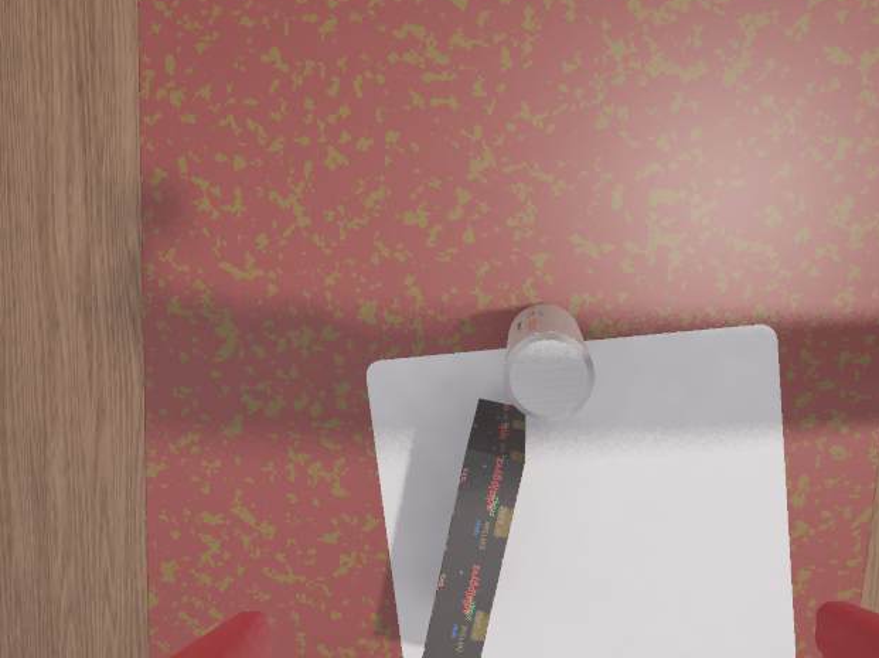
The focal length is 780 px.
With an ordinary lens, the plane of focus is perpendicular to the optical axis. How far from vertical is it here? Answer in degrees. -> 79 degrees
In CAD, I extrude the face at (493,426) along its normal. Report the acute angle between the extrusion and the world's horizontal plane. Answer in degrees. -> 0 degrees
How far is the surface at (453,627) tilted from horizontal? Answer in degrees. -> 0 degrees
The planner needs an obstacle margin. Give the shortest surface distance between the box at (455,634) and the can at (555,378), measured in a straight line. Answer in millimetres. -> 29mm
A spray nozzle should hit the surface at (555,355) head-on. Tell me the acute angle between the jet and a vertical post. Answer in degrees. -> 0 degrees
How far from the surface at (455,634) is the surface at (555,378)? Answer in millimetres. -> 177mm
